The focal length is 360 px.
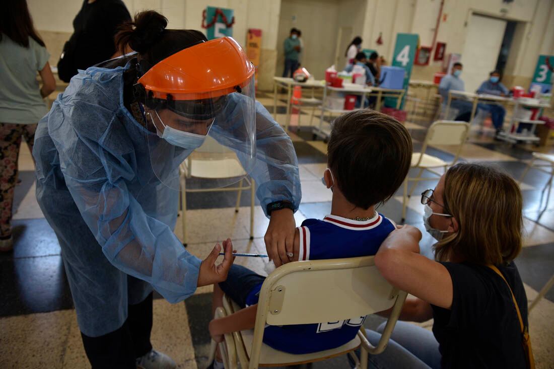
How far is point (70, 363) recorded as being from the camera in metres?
1.37

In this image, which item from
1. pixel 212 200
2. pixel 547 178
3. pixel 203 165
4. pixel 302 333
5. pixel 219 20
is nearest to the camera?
pixel 302 333

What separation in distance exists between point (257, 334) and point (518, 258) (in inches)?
90.5

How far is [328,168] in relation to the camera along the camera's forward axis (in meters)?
0.95

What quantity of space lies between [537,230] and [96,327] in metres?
3.18

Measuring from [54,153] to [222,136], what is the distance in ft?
1.36

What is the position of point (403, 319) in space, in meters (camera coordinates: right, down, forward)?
(0.42, 0.45, 1.22)

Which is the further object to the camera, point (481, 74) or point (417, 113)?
point (481, 74)

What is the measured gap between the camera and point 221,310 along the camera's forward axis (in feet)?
3.53

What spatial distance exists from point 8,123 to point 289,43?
7899mm

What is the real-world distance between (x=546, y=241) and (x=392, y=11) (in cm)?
828

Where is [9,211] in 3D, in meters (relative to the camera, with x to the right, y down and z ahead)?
(-1.49, 0.15, 2.02)

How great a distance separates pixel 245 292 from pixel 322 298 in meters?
0.37

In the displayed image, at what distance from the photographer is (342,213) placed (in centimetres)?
95

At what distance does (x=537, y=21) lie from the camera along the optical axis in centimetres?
1098

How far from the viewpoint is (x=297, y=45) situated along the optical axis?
29.2 ft

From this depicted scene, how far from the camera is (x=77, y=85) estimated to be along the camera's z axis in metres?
0.81

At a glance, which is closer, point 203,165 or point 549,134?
point 203,165

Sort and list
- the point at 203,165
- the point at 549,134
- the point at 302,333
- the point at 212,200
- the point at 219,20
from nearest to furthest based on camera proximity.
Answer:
the point at 302,333 < the point at 203,165 < the point at 212,200 < the point at 549,134 < the point at 219,20

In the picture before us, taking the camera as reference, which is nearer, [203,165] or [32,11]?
[203,165]

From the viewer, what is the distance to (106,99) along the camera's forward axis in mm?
792

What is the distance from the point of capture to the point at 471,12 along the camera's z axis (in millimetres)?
9945

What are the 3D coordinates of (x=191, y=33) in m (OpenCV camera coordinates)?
(-0.18, -0.31, 0.75)
